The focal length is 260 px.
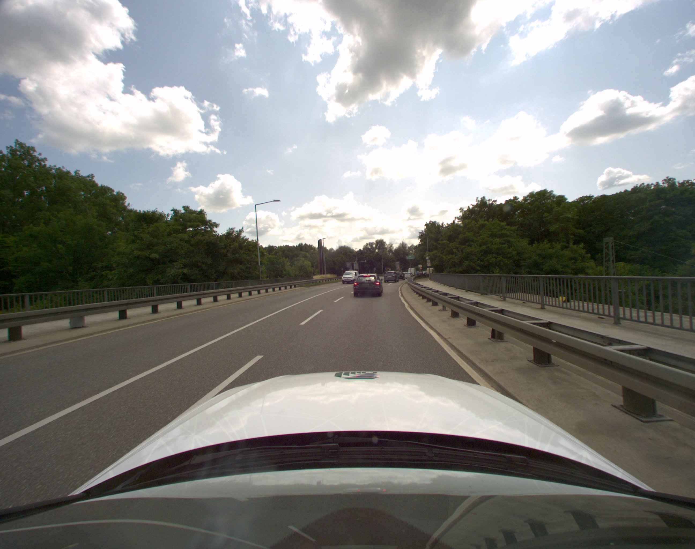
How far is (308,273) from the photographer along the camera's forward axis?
3947cm

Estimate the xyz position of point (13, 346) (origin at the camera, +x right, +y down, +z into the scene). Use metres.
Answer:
(-7.31, 1.56, 5.61)

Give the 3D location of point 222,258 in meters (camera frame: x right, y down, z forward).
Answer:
(-13.30, -1.43, 26.65)

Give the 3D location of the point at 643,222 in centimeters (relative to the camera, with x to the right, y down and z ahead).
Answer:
(4832, -828, 4314)

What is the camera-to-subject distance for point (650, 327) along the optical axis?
16.4ft

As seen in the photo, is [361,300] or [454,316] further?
[361,300]

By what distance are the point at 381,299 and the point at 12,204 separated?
6037 cm

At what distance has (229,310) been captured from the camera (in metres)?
11.4

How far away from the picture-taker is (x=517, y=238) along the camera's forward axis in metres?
43.8

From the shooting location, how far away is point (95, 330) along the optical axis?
712 centimetres

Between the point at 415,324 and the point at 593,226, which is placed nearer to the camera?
the point at 415,324

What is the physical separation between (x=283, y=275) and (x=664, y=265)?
58721mm

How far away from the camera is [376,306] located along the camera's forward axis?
11.7 metres

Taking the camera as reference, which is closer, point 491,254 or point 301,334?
point 301,334

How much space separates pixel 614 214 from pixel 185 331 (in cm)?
7307

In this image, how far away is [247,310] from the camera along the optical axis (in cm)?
1118

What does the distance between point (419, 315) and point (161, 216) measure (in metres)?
28.1

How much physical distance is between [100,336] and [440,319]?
9118 mm

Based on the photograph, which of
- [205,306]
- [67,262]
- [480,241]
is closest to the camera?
[205,306]

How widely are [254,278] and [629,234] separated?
60667 millimetres

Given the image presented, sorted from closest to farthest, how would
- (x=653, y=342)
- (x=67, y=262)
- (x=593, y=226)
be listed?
(x=653, y=342)
(x=67, y=262)
(x=593, y=226)

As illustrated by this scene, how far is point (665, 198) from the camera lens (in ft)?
138

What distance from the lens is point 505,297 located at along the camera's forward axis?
10.3m
